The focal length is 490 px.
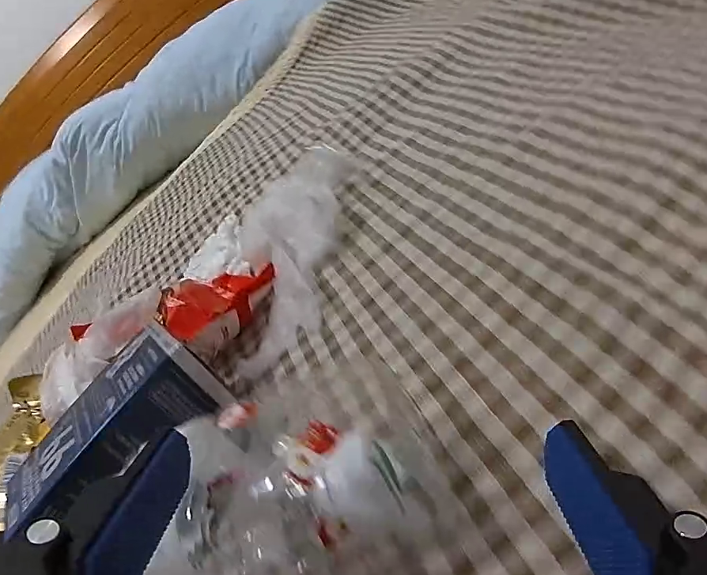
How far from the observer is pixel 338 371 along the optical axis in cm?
21.3

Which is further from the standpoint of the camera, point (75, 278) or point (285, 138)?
point (75, 278)

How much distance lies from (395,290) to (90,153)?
83.5 centimetres

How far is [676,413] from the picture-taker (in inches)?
4.35

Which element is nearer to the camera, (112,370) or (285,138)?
(112,370)

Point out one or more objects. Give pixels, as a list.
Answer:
- clear plastic bottle (309, 514)

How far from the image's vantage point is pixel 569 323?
0.507 feet

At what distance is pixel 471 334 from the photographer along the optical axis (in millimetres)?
180

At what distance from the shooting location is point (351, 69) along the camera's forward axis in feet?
1.78

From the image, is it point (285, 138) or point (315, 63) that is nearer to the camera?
point (285, 138)

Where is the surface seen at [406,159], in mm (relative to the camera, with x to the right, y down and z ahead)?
(34, -83, 308)

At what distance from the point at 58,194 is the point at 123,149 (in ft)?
0.82

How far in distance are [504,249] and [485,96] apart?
6.20 inches

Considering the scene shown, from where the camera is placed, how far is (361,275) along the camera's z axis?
0.828ft

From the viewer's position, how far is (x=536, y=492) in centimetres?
12.4

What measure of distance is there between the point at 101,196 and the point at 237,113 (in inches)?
13.64

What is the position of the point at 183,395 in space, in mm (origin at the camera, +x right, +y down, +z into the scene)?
(-73, 46, 196)

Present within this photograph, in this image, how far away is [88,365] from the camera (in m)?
0.27
